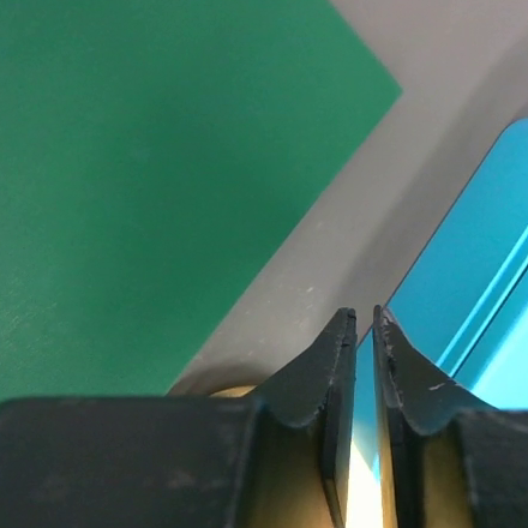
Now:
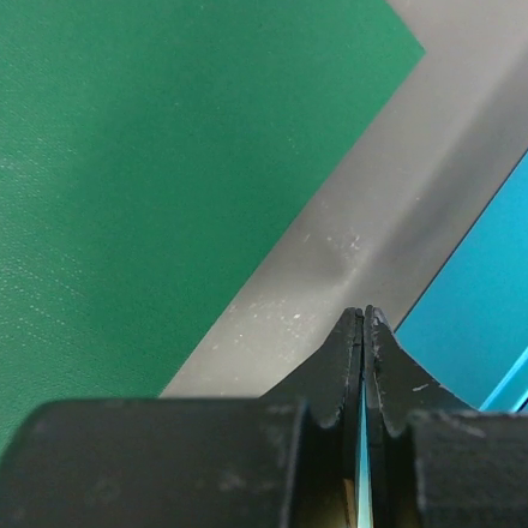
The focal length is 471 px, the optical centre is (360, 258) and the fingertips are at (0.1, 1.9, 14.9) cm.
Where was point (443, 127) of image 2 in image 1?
[414, 150]
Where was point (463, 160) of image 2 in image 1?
[429, 176]
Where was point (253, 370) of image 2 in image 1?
[275, 332]
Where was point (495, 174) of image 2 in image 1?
[452, 189]
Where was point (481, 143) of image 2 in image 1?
[442, 164]
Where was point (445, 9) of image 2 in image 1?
[415, 62]
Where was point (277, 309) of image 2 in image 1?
[295, 282]
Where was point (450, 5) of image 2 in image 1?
[418, 59]
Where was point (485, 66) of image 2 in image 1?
[444, 104]
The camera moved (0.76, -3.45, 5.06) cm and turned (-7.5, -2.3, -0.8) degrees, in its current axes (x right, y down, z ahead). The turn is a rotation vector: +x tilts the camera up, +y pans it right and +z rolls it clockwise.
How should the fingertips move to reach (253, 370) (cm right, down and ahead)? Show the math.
Match in image 1: (275, 332)
Lens distortion: small
Without the rotation = (275, 332) rotated by (7.5, 2.3, 0.8) degrees = (295, 268)
Shift in y = 268 - 370 = -102 px
Pixels from centre = 268 - 258 = 10 px
Depth = (focal length * move down - pixels from centre * move ahead) / shift = (471 * (-3.45) - 10 * 5.06) / (-102) = (-1624.95 - 50.6) / (-102) = -1675.55 / (-102) = 16.4 cm
Right of the camera = (x - centre x) * depth / focal length = (253 - 360) * 16.4 / 471 = -3.7 cm
Down from the camera = (y - centre y) * depth / focal length = (370 - 258) * 16.4 / 471 = 3.9 cm
Offset = (right, down, depth) - fingertips = (-3.7, 3.9, 16.4) - (0.1, 1.9, 14.9) = (-3.8, 2.0, 1.5) cm
If I closed now, would that point be between the fingertips? no
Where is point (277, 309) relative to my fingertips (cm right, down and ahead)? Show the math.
Match in image 1: (295, 282)
Lens distortion: small
Without the rotation = (295, 282) rotated by (7.5, 2.3, 0.8) degrees = (314, 219)
Shift in y = 219 - 309 = -90 px
Pixels from centre = 219 - 258 = -39 px
Depth = (focal length * move down - pixels from centre * move ahead) / shift = (471 * (-3.45) - (-39) * 5.06) / (-90) = (-1624.95 - (-197.34)) / (-90) = -1427.61 / (-90) = 15.9 cm
Right of the camera = (x - centre x) * depth / focal length = (277 - 360) * 15.9 / 471 = -2.8 cm
Down from the camera = (y - centre y) * depth / focal length = (309 - 258) * 15.9 / 471 = 1.7 cm
Offset = (right, down, depth) - fingertips = (-2.8, 1.7, 15.9) - (0.1, 1.9, 14.9) = (-2.9, -0.2, 1.0) cm
If I closed now, would that point be between the fingertips? maybe
